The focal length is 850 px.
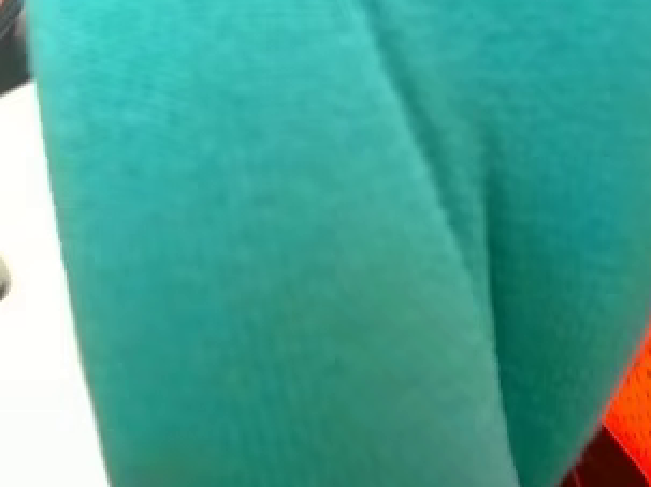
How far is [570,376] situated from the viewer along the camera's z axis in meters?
0.059

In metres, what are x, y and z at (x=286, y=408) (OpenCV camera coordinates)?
(-0.002, 0.010, 0.051)

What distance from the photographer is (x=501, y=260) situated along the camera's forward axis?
5.7 centimetres

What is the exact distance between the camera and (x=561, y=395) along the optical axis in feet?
0.195

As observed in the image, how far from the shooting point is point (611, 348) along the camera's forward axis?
5.9cm

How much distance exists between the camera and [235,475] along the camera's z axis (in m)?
0.052

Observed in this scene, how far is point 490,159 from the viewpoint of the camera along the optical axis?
55 millimetres

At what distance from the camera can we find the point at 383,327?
0.167 ft

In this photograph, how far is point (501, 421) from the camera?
55 mm

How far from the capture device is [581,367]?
5.9 cm
